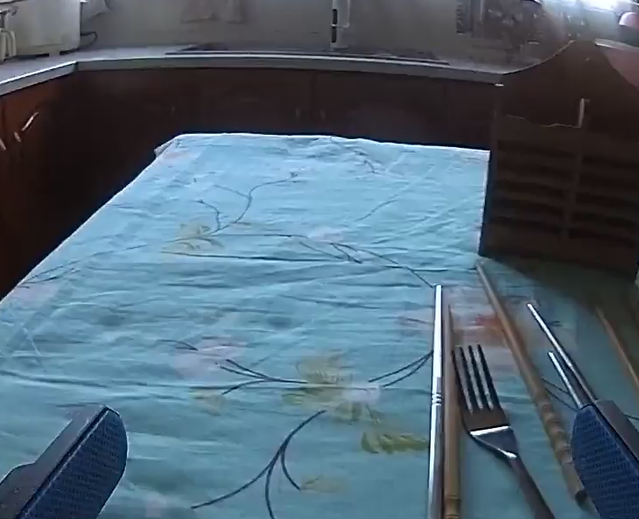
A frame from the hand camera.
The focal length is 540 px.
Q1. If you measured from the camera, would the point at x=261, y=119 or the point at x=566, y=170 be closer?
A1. The point at x=566, y=170.

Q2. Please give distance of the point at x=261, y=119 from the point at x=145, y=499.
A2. 52.1 inches.

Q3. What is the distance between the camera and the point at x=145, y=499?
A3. 7.9 inches.

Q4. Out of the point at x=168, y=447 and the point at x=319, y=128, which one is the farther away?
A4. The point at x=319, y=128.

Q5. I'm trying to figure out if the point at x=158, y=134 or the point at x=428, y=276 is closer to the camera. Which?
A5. The point at x=428, y=276.

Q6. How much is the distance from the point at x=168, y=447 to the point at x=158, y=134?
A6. 53.9 inches.

